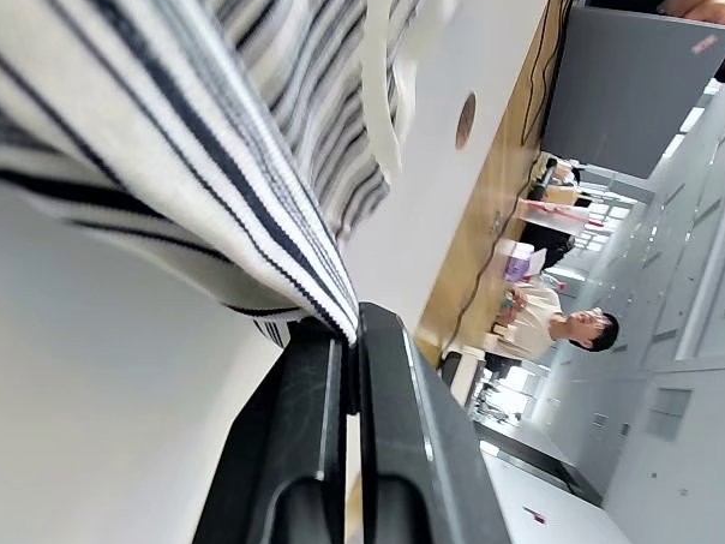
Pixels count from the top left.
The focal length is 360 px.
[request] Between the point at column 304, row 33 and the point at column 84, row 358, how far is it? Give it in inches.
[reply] 4.7
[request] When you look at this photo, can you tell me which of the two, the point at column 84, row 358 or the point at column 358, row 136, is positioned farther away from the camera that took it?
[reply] point at column 358, row 136
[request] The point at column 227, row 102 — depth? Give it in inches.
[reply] 2.7
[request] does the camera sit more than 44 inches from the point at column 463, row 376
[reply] no
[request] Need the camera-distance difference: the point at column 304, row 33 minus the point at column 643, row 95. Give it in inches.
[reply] -21.0
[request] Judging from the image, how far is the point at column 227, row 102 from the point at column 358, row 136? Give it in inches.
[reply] 3.9
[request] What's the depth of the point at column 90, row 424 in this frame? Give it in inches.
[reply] 4.5
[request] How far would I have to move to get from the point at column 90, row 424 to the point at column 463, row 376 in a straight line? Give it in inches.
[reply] 21.8
